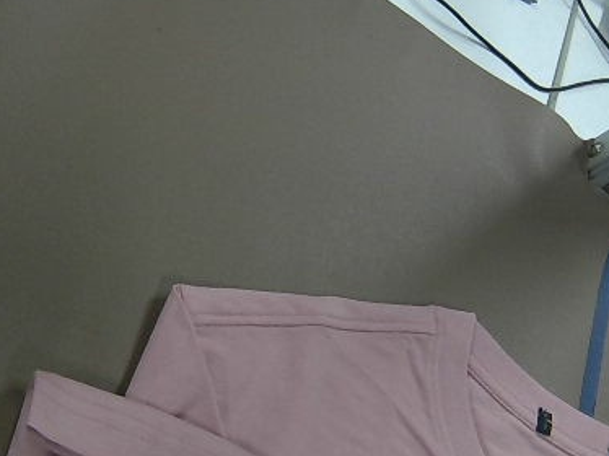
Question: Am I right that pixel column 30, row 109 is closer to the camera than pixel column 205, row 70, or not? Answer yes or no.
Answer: yes

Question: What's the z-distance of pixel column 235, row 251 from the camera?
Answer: 12.9 inches or so.

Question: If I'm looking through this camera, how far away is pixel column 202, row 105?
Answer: Around 13.7 inches.

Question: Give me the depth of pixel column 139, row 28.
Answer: I'd estimate 13.7 inches.

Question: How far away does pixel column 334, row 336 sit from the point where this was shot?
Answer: It's 13.1 inches away.

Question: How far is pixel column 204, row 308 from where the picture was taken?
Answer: Its depth is about 12.1 inches.

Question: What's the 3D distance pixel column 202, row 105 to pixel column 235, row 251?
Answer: Estimated: 2.9 inches.

